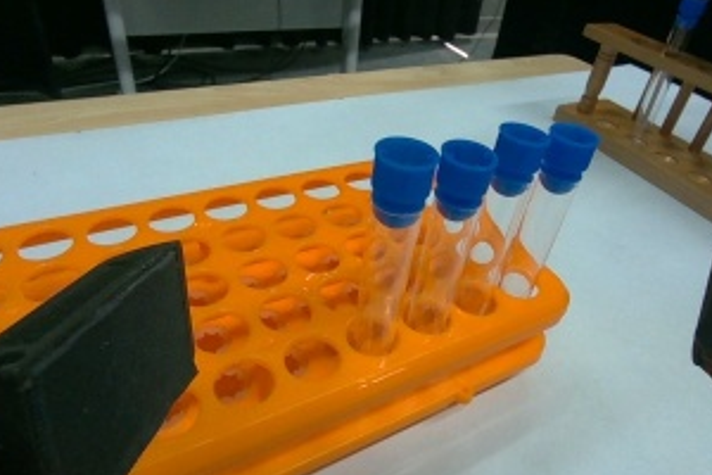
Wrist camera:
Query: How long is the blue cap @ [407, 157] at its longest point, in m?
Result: 0.023 m
